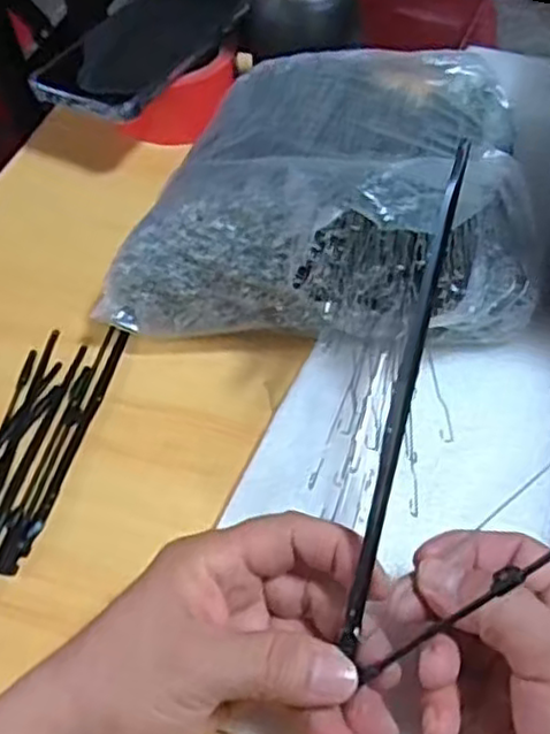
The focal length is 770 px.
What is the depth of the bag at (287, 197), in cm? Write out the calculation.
Edge pixels: (103, 279), (538, 279)
Actual span ≈ 24.1 cm
Span in the image = 538 − 103 = 435 px
Depth = focal length × actual span ÷ span in the image = 770 × 24.1 ÷ 435 = 42.7 cm
